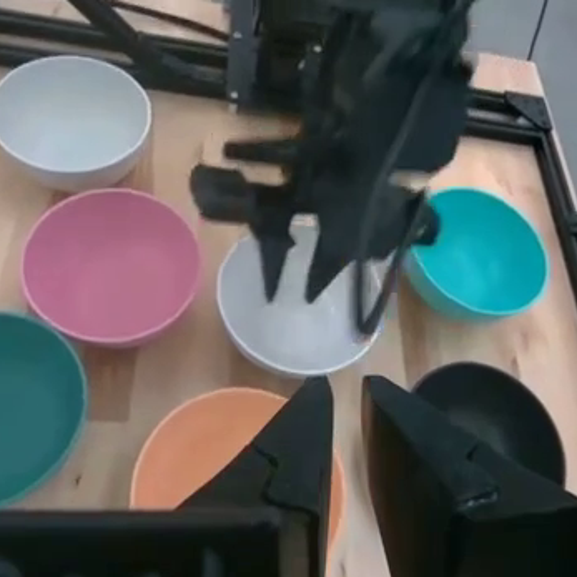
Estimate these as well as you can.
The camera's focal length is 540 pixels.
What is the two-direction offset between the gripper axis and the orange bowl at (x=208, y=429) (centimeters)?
7.8 left, 19.0 down
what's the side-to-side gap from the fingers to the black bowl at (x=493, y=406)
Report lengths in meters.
0.176 right
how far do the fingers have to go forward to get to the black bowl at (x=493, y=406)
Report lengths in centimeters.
34.1
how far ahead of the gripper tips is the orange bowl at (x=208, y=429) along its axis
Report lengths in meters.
0.270
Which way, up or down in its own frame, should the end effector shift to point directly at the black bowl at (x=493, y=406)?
down
